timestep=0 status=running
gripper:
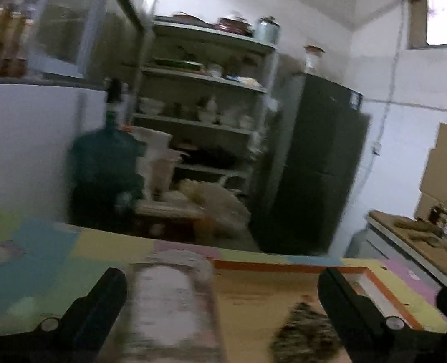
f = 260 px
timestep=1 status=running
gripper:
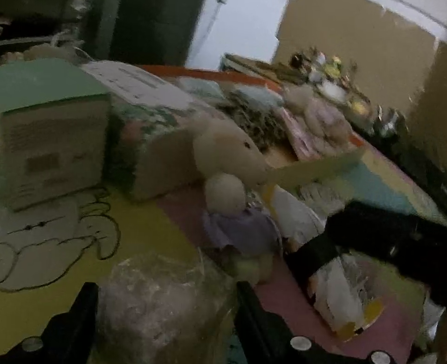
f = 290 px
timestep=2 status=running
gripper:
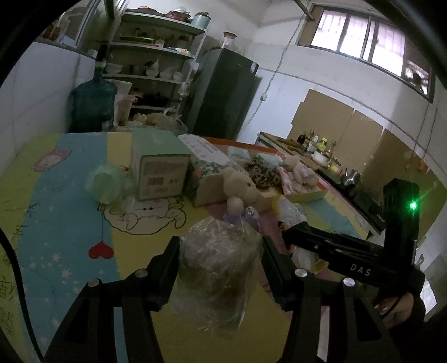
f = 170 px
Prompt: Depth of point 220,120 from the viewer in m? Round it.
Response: 2.01

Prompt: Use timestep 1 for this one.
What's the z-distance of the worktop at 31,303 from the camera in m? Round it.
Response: 0.10

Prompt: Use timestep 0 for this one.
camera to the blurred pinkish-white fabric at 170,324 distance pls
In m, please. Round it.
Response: 0.19

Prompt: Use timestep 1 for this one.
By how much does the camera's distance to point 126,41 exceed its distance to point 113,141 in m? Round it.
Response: 1.53

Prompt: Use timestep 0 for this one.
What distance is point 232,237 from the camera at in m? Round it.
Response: 1.11

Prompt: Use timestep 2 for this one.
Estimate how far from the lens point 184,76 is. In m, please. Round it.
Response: 1.60

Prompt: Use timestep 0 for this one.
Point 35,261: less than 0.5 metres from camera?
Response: Yes.

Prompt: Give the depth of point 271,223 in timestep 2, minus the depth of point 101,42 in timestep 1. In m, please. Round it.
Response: -1.44

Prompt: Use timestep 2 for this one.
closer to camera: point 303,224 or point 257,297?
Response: point 257,297

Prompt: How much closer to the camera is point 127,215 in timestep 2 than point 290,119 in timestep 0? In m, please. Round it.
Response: 1.67

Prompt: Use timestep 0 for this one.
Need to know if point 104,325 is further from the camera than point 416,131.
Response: No.

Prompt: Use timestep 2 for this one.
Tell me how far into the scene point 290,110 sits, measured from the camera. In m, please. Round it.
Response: 1.66

